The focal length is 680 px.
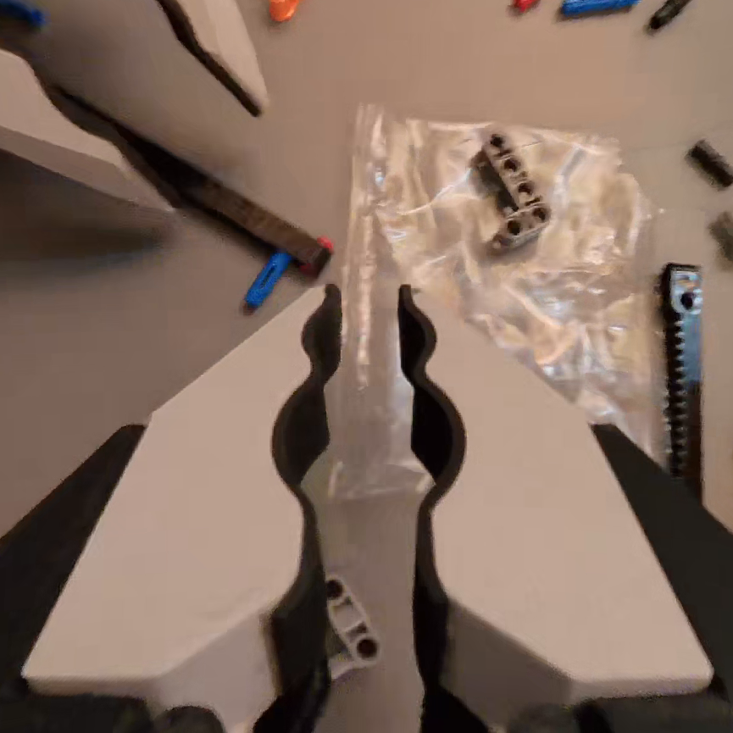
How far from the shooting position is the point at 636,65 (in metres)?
0.207

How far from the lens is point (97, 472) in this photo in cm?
8.6

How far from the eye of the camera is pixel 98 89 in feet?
0.658

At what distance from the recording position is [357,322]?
0.623 ft

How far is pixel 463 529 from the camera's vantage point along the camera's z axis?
79 millimetres

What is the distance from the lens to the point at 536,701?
0.066 meters

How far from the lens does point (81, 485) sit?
0.085 meters
